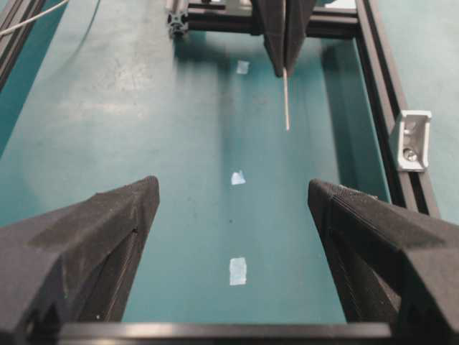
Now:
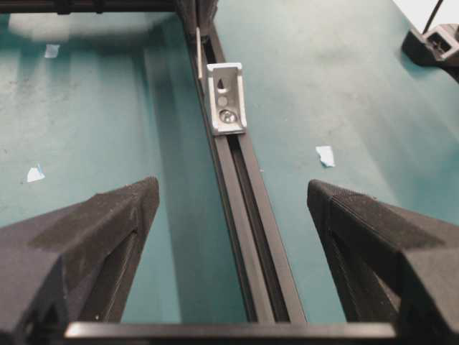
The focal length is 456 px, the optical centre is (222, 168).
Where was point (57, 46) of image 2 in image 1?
[247, 63]
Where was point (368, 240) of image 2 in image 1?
on the gripper
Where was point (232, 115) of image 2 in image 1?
[414, 154]
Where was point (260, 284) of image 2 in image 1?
hidden
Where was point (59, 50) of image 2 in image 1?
[249, 67]
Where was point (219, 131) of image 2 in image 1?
[403, 168]
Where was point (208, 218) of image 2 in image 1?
hidden
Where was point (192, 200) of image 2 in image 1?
hidden
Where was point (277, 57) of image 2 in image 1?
[443, 91]
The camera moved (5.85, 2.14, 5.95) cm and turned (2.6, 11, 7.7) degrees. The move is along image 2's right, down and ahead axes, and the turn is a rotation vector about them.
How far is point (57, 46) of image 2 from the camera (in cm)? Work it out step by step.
In image 1: (247, 63)
Lens distortion: small
With the camera's turn undone = (247, 63) rotated by (-2.6, -11, -7.7) degrees = (146, 87)
Shift in x = 146 - 57 = 89 px
Pixels from centre = 146 - 222 = -76 px
Depth = (focal length * move right - pixels from centre * move ahead) / shift = (456 * 5.85 - (-76) * 5.95) / 89 = (2667.6 - (-452.2)) / 89 = 3119.8 / 89 = 35.1 cm
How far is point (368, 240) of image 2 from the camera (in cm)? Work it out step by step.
In image 1: it moves with the camera, so can't triangulate
Estimated depth ≈ 10.7 cm
